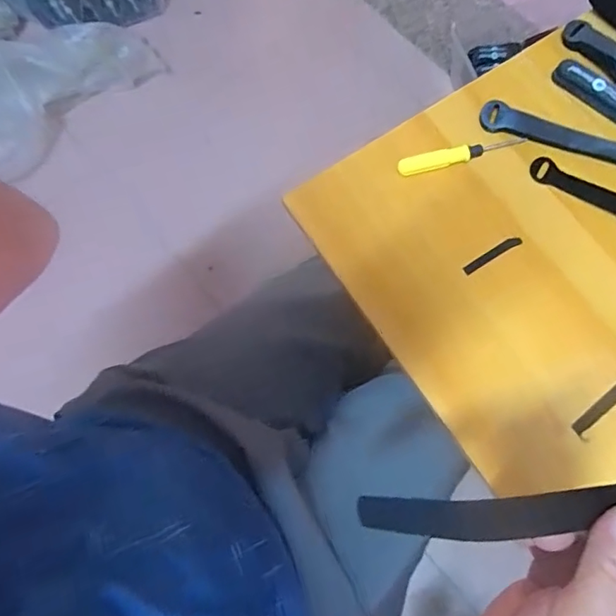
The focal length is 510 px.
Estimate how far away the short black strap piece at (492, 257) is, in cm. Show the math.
Opposite edges: (463, 272), (520, 237)
Real size ≈ 6.0 cm
Size in the image = √((520 − 463)² + (272 − 237)²) = 67 px
Depth = focal length × real size ÷ size in the image = 510 × 6.0 ÷ 67 = 45.7 cm
